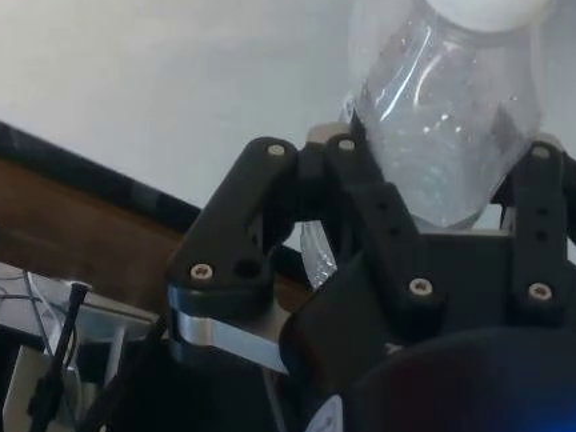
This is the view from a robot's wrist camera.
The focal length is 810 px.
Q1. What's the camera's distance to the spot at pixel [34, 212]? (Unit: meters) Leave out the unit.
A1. 0.924

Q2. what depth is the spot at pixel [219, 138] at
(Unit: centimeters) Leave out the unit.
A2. 55.9

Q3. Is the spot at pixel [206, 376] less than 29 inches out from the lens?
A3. nope

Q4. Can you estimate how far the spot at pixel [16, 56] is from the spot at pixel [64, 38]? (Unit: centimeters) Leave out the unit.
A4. 4.9

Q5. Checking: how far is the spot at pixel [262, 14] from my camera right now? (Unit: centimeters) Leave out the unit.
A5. 40.9

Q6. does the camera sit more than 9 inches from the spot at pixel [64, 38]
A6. yep

